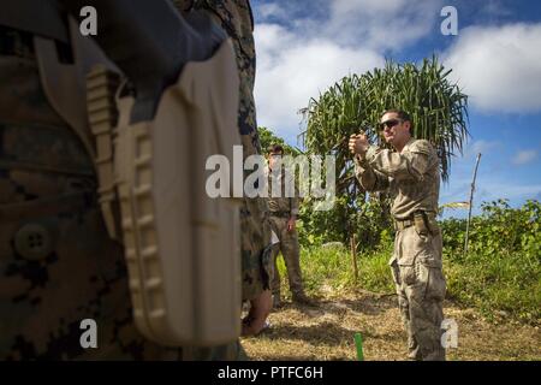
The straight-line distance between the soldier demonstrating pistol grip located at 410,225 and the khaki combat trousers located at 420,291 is 1.4 ft.
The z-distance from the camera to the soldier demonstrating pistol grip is 15.4 ft.
